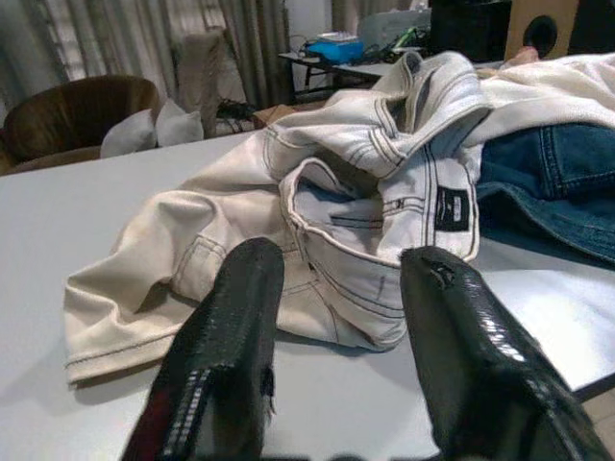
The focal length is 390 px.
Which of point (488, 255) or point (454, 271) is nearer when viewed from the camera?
point (454, 271)

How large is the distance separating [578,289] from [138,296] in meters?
0.323

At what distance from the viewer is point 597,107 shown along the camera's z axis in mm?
356

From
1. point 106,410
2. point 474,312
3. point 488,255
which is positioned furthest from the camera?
point 488,255

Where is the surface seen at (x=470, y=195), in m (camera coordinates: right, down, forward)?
(0.117, -0.026, 0.286)

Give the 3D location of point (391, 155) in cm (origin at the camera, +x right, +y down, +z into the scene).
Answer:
(5.9, -5.5, 28.4)

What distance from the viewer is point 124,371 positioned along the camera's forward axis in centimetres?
25.4

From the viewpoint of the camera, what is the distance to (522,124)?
0.365m

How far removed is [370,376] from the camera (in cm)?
23.8

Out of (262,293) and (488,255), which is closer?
(262,293)

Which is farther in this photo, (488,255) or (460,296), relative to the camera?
(488,255)

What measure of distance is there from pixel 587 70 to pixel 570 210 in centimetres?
14.9

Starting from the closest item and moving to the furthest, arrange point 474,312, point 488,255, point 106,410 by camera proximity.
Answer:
point 474,312
point 106,410
point 488,255

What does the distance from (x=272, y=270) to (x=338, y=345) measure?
188mm

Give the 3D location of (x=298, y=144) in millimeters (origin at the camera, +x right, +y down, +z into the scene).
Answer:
(-11, -76, 343)

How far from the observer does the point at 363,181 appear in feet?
1.062

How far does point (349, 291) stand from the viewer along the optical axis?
226 millimetres

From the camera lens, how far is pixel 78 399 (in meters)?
0.238

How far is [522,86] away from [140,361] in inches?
16.87

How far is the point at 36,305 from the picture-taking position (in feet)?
1.067

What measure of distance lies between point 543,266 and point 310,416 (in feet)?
0.751

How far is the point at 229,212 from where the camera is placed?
0.329 m

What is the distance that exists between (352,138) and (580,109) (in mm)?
220
